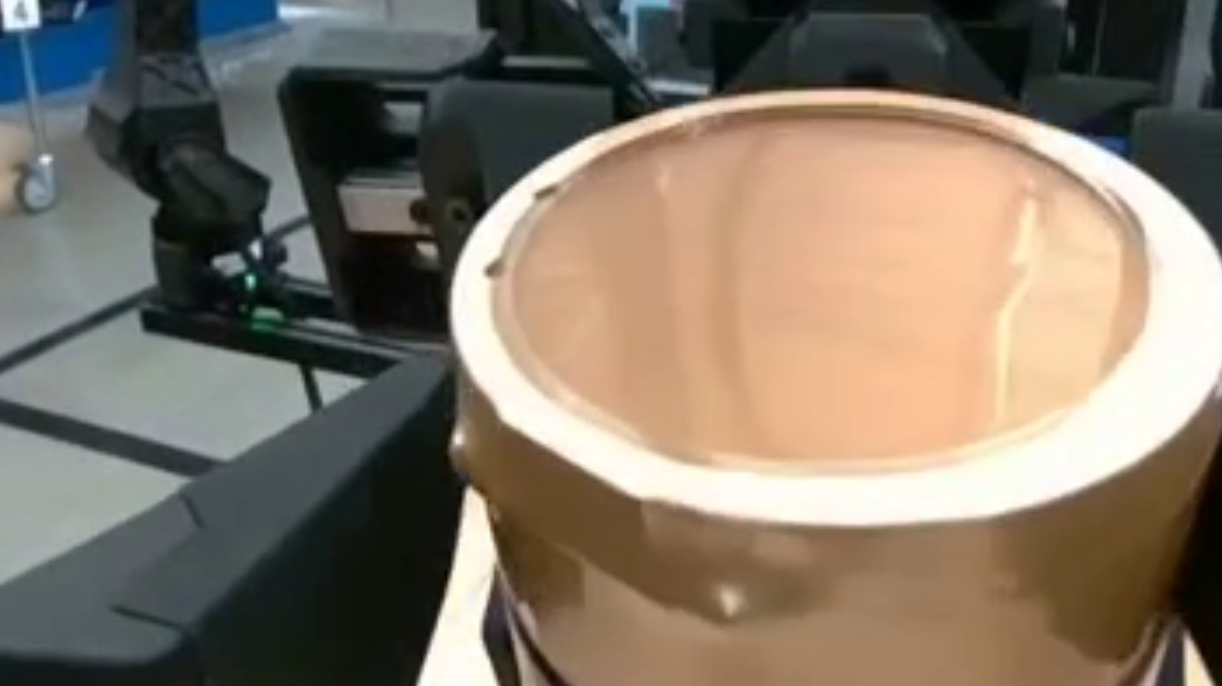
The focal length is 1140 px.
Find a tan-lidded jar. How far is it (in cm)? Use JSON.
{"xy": [842, 313], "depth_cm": 10.1}
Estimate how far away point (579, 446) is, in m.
0.07
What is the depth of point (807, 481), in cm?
6.9
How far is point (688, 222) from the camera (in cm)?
10.3
